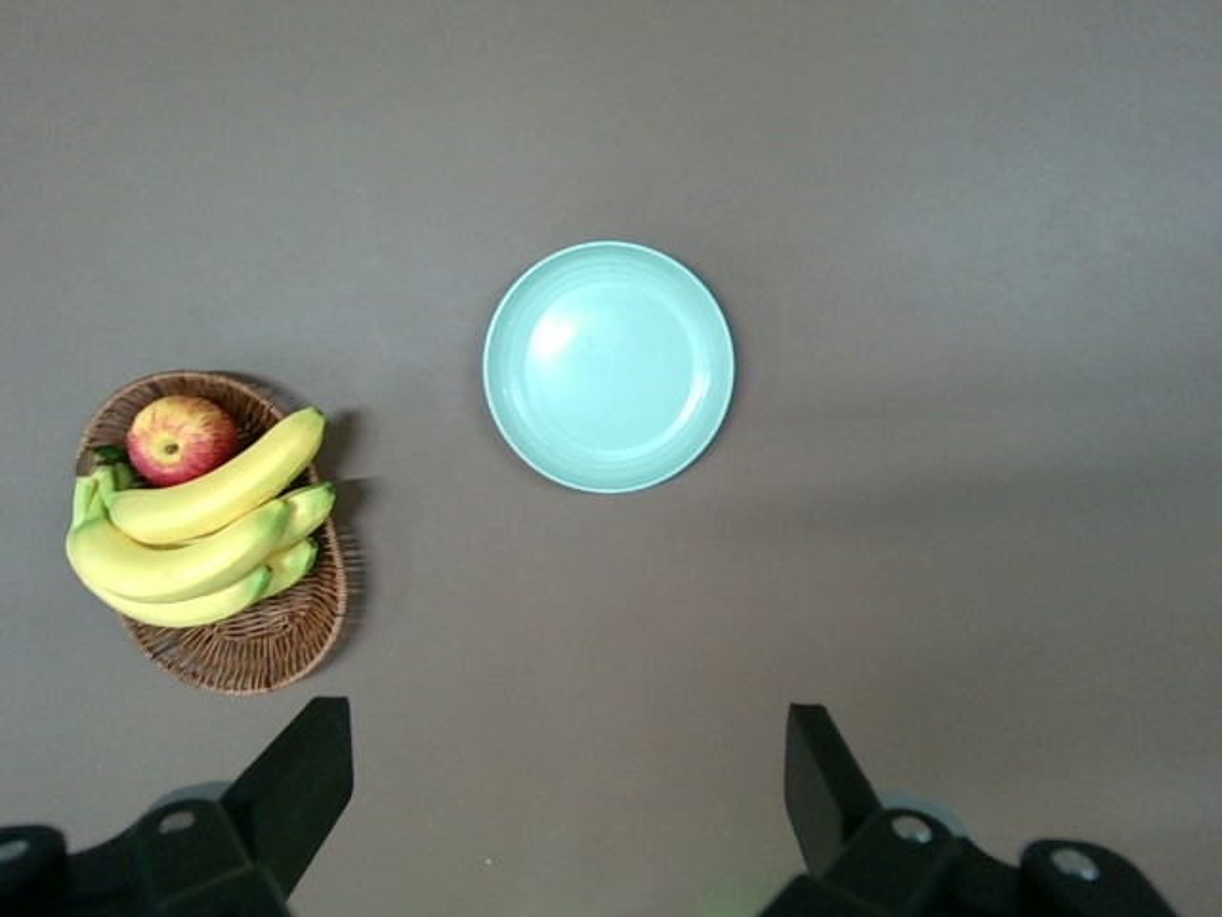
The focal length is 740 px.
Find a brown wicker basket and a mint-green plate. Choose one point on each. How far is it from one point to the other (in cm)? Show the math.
Brown wicker basket: at (256, 650), depth ≈ 64.5 cm
Mint-green plate: at (608, 352), depth ≈ 60.5 cm
Gap in the image plane ≈ 40.0 cm
Depth gap = 64.5 - 60.5 = 4.0 cm
Distance = sqrt(gap in the image plane^2 + depth gap^2) = sqrt(40.0^2 + 4.0^2) = 40.2 cm
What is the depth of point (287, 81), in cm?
58.0
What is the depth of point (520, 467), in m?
0.626
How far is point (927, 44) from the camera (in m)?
0.566
